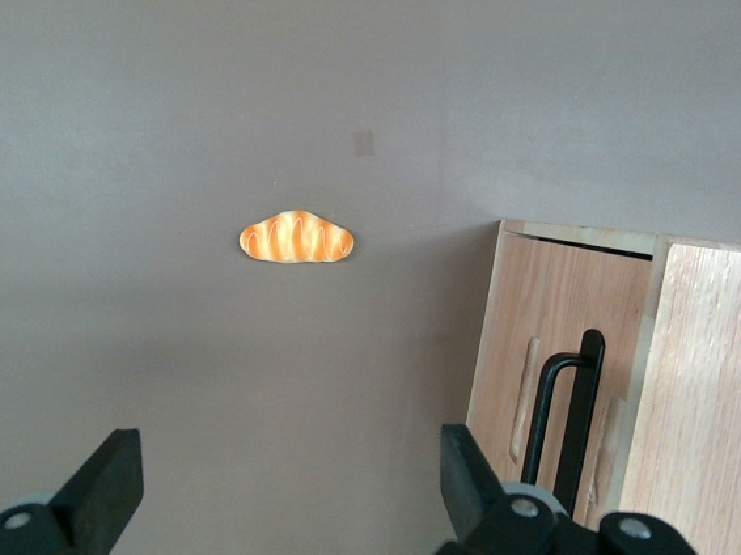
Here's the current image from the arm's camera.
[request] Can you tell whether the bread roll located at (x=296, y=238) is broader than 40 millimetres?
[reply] Yes
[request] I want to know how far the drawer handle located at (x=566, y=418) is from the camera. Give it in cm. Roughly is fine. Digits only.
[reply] 40
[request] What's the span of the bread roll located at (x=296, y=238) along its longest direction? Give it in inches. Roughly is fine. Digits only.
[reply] 5
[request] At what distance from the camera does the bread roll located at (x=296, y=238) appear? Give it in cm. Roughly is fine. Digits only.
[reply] 59
